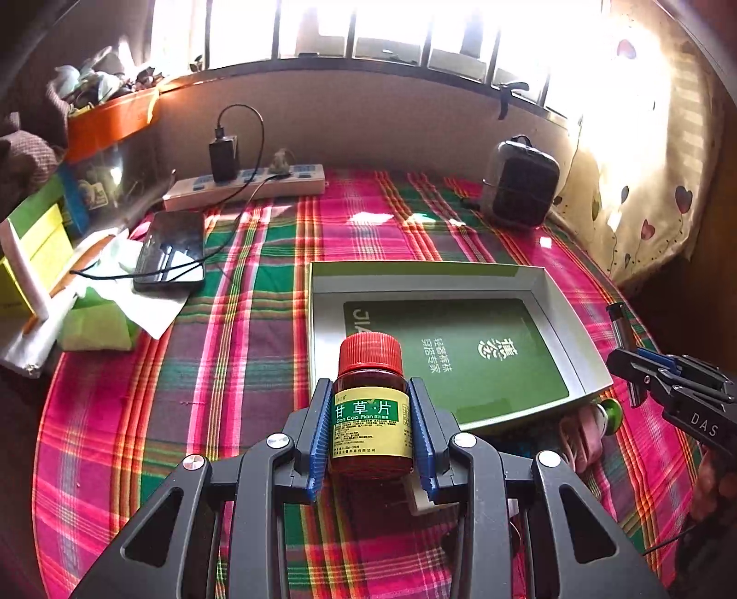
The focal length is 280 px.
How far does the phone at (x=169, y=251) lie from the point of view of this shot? About 24.2 centimetres from the camera.
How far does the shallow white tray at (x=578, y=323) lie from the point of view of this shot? About 21.5 centimetres from the camera.
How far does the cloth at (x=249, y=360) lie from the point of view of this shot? About 19.7 centimetres from the camera.
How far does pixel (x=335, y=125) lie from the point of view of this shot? About 44.5 centimetres from the camera.
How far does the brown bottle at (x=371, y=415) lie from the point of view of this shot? About 9.1 centimetres from the camera.
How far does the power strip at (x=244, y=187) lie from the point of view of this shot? About 35.0 centimetres from the camera.
